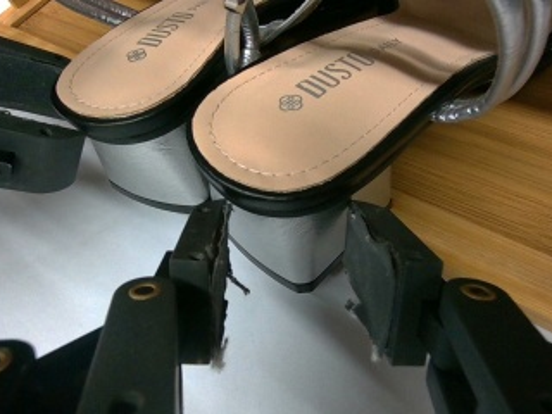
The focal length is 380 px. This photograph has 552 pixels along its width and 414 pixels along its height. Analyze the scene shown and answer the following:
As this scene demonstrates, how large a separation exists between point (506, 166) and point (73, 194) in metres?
0.19

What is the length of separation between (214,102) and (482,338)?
0.233 ft

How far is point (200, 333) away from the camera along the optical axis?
0.232 ft

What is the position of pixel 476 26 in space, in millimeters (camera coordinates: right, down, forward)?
(66, -59, 126)

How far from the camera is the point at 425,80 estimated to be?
0.11 meters

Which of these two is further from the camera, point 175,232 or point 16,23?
point 16,23

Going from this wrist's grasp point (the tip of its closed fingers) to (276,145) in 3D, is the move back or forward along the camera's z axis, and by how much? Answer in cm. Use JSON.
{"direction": "back", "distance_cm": 3.0}

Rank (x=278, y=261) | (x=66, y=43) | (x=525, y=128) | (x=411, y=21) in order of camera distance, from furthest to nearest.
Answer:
(x=66, y=43), (x=525, y=128), (x=411, y=21), (x=278, y=261)

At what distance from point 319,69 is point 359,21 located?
0.05 meters

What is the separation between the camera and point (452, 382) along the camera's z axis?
67 millimetres

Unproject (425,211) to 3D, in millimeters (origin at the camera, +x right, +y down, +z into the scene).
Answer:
(54, 2, 138)

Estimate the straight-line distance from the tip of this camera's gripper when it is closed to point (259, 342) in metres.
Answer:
0.05

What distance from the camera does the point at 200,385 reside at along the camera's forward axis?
0.13 m

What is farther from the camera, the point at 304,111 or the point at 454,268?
the point at 454,268

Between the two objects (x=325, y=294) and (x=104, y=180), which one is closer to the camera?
(x=325, y=294)

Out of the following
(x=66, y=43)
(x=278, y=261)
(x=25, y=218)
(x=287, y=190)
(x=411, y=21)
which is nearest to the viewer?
(x=287, y=190)

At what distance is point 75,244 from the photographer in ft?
0.54

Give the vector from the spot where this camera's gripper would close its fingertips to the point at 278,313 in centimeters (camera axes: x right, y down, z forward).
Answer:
(-0.2, 3.2, 2.5)

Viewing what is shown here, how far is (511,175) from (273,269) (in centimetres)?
10.1

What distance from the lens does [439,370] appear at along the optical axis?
0.228ft

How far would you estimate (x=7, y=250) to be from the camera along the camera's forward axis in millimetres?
167

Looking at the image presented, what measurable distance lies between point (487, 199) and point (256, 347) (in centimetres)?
10.0

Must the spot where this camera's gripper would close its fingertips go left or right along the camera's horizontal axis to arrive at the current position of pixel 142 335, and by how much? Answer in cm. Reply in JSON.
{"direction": "left", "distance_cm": 2.2}

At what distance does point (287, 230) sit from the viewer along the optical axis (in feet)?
0.29

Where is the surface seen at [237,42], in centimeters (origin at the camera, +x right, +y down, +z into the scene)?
(-1.3, -5.3, 12.0)

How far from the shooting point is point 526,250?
127 mm

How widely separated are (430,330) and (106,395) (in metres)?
0.06
